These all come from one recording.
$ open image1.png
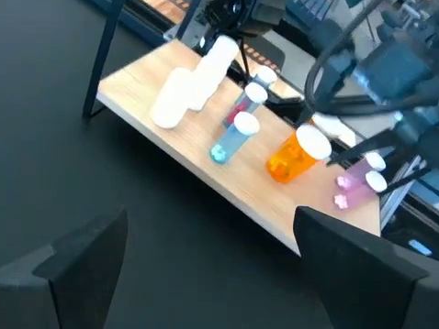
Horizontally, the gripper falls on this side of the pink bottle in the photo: left
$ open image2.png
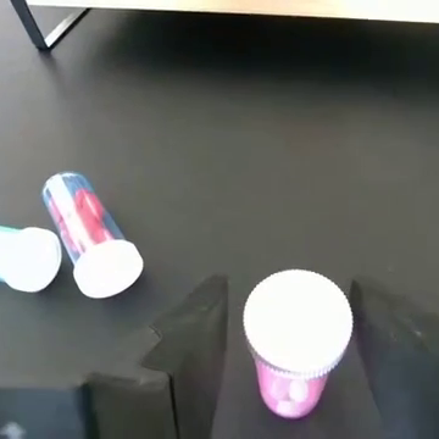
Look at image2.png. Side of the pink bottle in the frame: right.
